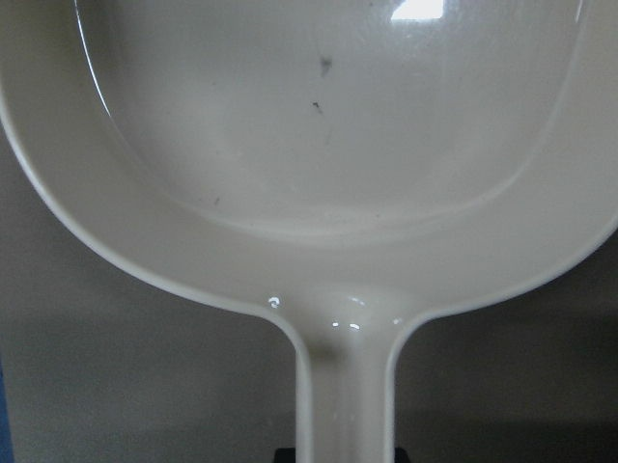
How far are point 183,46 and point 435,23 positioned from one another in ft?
0.335

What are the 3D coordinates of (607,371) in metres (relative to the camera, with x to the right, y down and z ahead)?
(0.151, 0.070, 0.227)

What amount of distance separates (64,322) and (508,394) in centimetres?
22.0

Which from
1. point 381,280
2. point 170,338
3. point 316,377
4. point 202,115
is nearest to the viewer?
point 316,377

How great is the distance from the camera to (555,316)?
218mm

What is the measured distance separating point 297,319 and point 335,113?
0.088 m

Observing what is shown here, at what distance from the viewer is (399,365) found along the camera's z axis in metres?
0.221

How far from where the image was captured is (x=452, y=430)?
230 millimetres

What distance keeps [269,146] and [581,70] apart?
13.1 cm

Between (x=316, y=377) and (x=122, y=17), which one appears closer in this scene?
(x=316, y=377)

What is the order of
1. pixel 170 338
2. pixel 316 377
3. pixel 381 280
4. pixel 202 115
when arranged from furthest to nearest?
1. pixel 170 338
2. pixel 202 115
3. pixel 381 280
4. pixel 316 377

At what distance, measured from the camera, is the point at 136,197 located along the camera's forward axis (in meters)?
0.177

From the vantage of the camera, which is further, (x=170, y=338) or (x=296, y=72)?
(x=170, y=338)

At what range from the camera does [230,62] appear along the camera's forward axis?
183 mm

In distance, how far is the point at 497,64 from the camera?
18.5cm

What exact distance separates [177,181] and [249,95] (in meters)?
0.047

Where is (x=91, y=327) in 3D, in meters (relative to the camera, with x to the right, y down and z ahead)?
(-0.102, 0.044, 0.211)

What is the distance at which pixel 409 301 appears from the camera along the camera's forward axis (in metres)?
0.157

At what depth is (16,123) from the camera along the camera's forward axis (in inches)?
5.94

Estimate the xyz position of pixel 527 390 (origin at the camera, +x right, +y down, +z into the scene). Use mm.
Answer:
(111, 79, 227)

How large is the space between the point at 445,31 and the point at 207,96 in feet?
0.330

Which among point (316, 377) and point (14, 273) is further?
point (14, 273)

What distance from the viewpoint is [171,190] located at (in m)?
0.188
